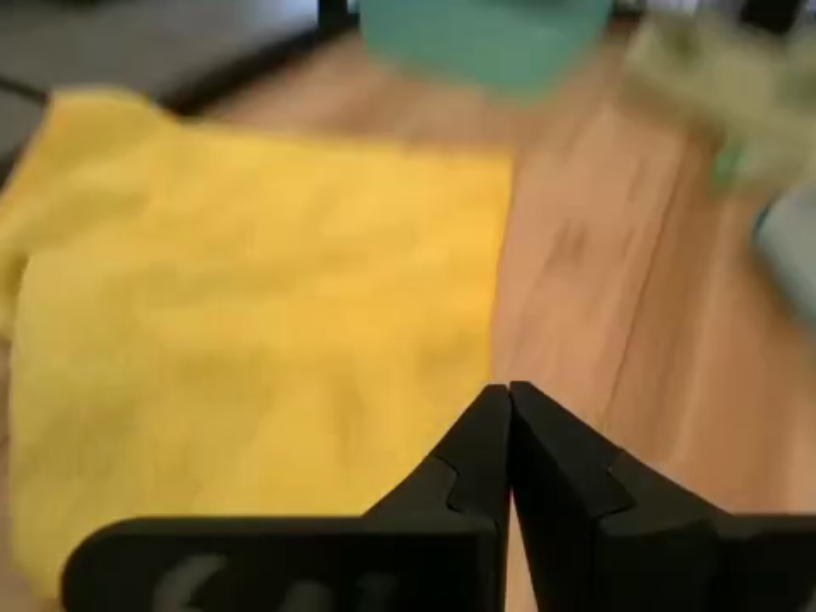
[request] How far apart are the jaw tips and the yellow towel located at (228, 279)?
[reply] 0.201 meters
